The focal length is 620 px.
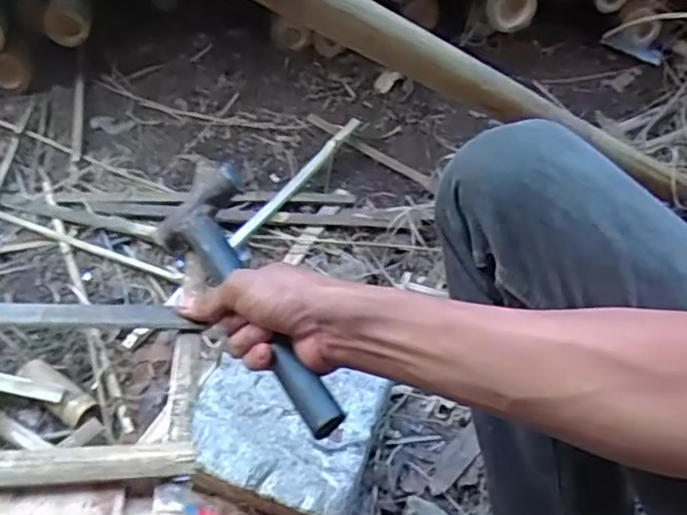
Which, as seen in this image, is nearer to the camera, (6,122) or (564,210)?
(564,210)

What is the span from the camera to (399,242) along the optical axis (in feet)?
2.999

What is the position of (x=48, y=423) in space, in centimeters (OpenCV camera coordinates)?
(-34.8, 19.5, 73.6)

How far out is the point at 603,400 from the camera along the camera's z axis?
328 mm

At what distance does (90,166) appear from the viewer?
3.239 ft

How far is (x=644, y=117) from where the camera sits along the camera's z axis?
108.7cm

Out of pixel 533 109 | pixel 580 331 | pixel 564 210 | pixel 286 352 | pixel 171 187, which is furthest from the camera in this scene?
pixel 171 187

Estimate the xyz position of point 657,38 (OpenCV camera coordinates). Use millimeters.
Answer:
(576, -401, 1144)

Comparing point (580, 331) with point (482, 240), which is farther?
point (482, 240)

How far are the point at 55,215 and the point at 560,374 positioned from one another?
806 millimetres

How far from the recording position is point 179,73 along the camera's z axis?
1.144 meters

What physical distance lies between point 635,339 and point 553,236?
79mm

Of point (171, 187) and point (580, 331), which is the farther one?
point (171, 187)

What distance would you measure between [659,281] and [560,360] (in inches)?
3.15

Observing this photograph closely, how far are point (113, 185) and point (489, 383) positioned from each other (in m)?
0.775

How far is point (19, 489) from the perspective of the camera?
14.10 inches

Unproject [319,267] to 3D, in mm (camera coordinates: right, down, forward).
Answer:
(-35, 15, 893)

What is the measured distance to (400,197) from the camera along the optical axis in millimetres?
972

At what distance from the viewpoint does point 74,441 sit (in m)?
0.699

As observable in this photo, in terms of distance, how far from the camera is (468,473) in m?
0.725

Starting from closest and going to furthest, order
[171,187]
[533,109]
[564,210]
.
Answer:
[564,210]
[533,109]
[171,187]

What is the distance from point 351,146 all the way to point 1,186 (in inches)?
21.61

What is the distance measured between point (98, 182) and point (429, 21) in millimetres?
706
